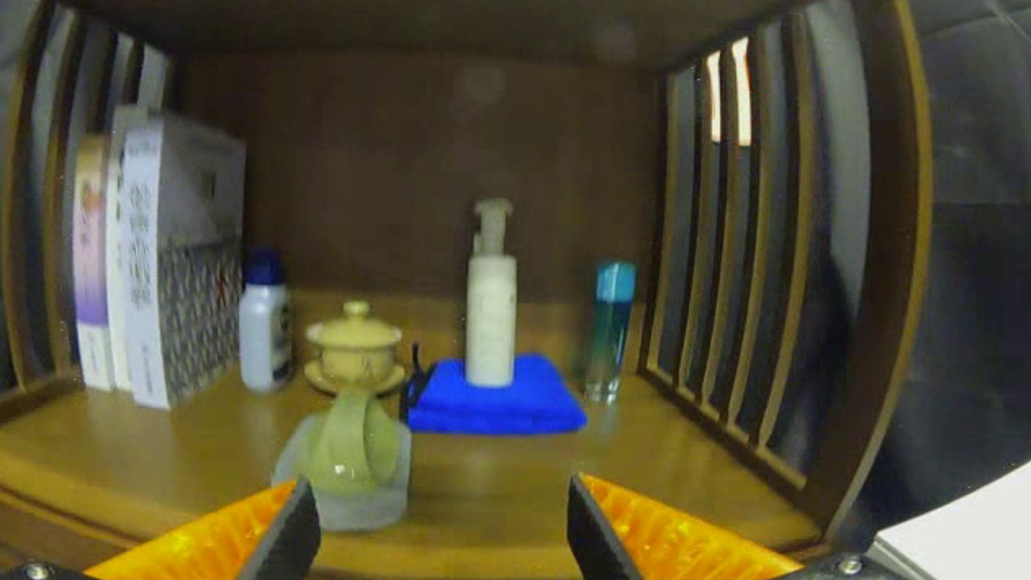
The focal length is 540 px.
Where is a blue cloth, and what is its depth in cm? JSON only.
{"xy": [532, 407], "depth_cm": 38.7}
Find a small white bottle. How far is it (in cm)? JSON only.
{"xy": [264, 308], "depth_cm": 41.1}
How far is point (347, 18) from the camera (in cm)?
40.6
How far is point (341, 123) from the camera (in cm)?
51.5
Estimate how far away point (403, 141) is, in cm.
51.8
